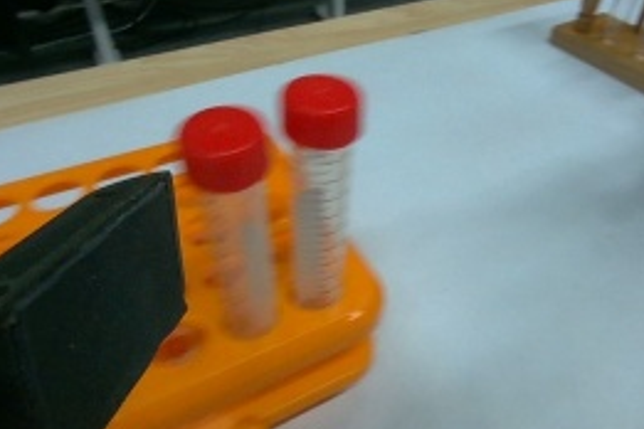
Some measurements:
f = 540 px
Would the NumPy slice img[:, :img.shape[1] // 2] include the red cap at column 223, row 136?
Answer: yes
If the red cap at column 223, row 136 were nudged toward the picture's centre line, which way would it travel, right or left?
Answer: right
